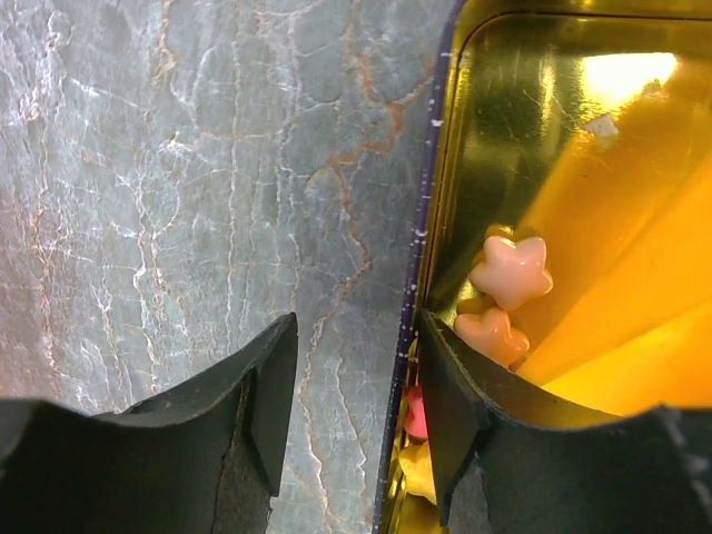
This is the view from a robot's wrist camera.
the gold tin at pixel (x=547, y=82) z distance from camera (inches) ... 4.7
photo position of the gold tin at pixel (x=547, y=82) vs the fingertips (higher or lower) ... higher
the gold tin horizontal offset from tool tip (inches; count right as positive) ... 2.1
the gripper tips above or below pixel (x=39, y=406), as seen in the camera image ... above
